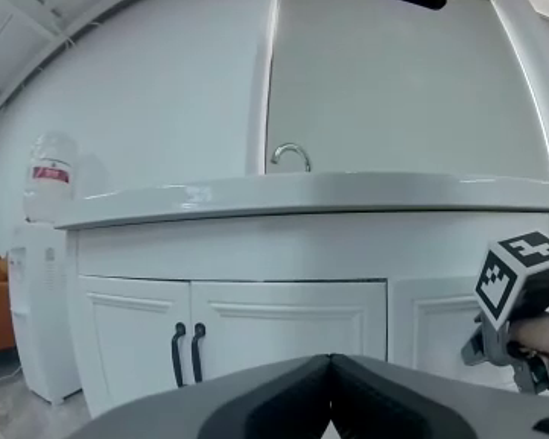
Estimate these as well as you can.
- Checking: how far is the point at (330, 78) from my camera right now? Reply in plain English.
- It's roughly 1.046 m from the lens.
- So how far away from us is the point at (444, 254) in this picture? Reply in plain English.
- 0.253 m from the camera.
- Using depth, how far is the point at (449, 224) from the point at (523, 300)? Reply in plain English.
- The distance is about 0.149 m.
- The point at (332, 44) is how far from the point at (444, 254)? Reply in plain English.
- They're about 1.304 m apart.
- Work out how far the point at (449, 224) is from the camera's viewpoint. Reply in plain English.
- It's roughly 0.257 m from the lens.
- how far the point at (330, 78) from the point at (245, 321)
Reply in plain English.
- It comes to 1.167 m.
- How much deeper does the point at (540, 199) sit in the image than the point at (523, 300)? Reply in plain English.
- by 0.085 m
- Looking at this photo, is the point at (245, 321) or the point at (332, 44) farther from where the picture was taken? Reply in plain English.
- It's the point at (332, 44).
